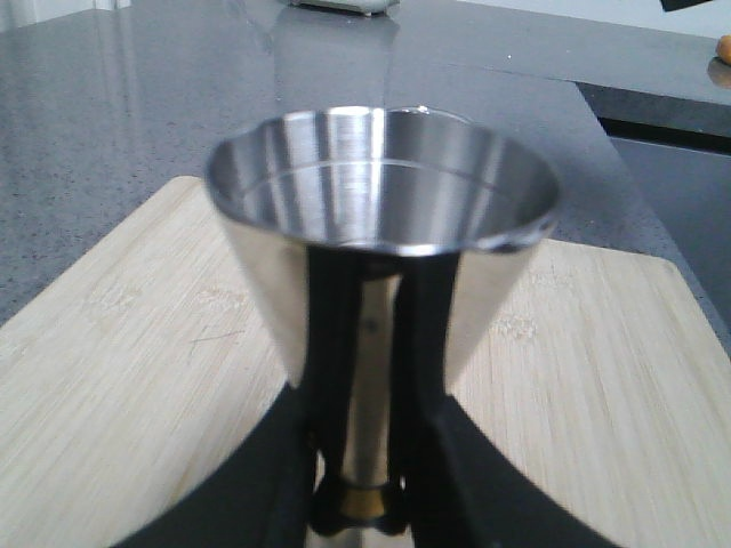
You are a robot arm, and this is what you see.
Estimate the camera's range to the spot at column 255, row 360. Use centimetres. 20.3
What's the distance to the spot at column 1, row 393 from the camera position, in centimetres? 17.7
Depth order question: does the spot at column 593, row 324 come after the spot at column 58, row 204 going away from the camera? no
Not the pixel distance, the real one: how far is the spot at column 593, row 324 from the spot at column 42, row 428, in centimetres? 21.0
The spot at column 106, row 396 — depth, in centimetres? 18.1
